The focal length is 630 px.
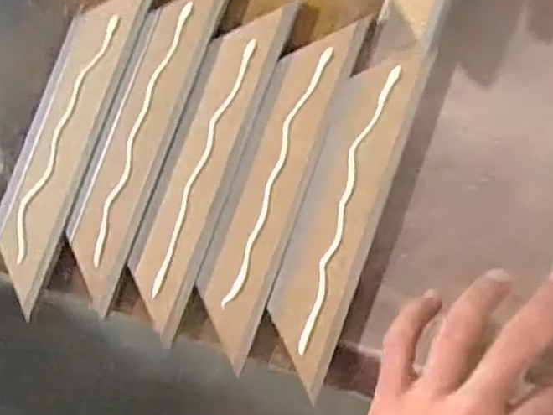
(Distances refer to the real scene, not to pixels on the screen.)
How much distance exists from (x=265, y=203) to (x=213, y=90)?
0.253 feet

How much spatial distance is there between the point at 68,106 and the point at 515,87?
0.273 meters

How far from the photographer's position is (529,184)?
14.29 inches

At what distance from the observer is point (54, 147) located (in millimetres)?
401

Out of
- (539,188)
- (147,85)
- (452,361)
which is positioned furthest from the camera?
(147,85)

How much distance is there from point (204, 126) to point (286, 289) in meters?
0.113

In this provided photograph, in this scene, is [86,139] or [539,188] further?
[86,139]

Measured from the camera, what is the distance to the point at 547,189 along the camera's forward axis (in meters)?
0.359

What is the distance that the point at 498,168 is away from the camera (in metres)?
0.369

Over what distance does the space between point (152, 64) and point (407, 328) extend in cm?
22.1

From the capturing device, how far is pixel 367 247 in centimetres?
37.5

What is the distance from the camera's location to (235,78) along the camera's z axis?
39.2 centimetres

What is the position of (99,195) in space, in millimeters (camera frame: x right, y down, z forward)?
(-111, -7, 397)

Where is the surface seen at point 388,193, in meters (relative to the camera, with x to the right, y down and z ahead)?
(0.067, -0.008, 0.377)

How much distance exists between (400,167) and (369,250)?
0.053 metres

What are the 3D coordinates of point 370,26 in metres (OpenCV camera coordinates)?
(0.057, -0.110, 0.386)

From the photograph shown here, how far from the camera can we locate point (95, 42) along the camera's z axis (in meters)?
0.399

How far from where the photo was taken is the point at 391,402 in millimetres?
325

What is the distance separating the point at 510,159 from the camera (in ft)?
1.203

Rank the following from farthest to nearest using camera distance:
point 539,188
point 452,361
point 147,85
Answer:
point 147,85
point 539,188
point 452,361

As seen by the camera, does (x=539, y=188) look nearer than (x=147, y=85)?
Yes

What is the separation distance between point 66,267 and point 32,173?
0.063 meters
